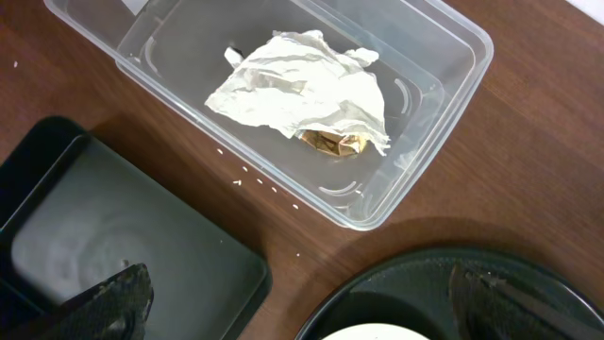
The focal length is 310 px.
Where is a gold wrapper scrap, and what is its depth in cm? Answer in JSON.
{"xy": [338, 145], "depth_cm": 30.0}
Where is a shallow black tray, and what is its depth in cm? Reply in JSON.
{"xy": [394, 296], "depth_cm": 31.0}
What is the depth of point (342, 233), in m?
0.321
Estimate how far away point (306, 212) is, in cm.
32.3
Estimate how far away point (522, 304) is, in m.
0.067
